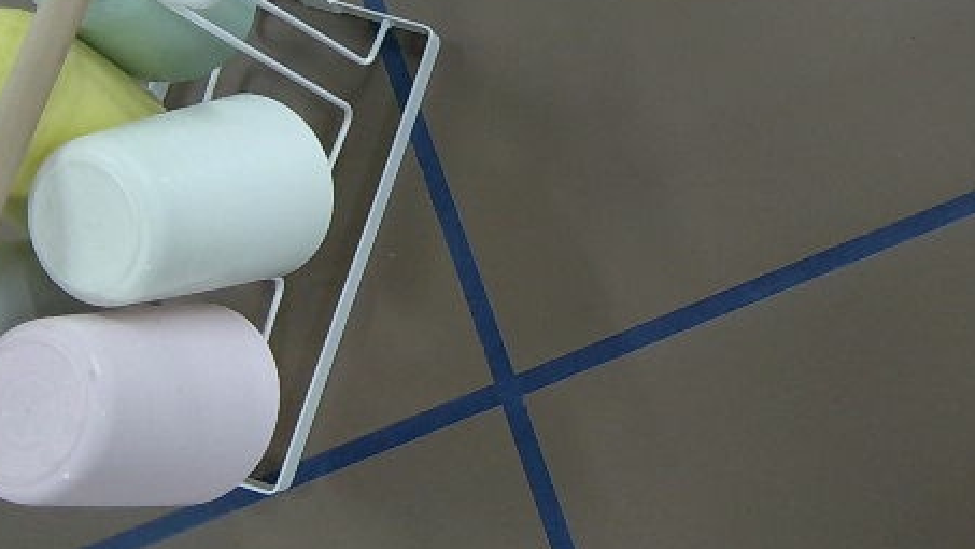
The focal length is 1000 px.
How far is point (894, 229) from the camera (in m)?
0.456
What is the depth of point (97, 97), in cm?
36.3
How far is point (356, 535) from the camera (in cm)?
45.0
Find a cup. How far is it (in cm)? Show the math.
Pixel: (207, 194)
Opposite edges: (158, 116), (202, 290)
Size in pixels = √((202 − 158)² + (290 − 116)²) = 179 px
True size ≈ 6.3 cm
Depth = focal length × true size / size in pixels = 1000 × 6.3 / 179 = 35.2 cm
